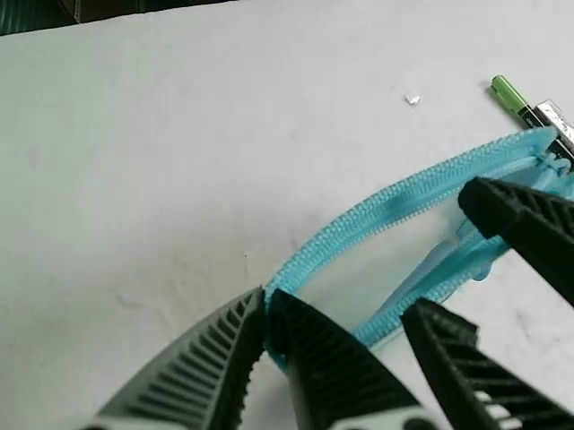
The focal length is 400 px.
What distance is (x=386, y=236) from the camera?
299mm

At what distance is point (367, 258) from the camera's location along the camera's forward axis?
29.4 centimetres

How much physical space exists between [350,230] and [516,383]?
0.231 feet

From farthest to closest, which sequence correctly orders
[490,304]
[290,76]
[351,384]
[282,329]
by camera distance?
[290,76]
[490,304]
[282,329]
[351,384]

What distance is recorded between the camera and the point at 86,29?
391 millimetres

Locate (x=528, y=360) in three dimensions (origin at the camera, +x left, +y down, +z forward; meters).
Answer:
(-0.157, 0.094, 0.263)

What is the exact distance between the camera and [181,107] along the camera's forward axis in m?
0.36

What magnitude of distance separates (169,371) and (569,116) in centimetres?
36.2

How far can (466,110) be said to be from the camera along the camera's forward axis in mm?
340

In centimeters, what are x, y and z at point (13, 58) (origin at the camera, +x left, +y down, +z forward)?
(25.9, -15.0, 38.5)

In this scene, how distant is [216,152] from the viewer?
342mm

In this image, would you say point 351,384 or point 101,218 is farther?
point 101,218

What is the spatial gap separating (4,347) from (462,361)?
0.33 meters

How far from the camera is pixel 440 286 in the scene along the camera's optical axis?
159 mm

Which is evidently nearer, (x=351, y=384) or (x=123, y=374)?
(x=351, y=384)

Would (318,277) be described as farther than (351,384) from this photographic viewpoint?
Yes

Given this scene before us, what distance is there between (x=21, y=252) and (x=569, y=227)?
358mm

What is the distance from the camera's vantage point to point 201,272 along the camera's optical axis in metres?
0.31

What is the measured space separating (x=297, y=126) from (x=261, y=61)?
0.07m

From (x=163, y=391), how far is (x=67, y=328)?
26.3 cm

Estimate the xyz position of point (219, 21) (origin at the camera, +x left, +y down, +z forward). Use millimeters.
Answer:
(63, -184, 385)

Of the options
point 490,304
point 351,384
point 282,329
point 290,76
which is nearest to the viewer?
point 351,384

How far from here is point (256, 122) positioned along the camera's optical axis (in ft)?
1.15
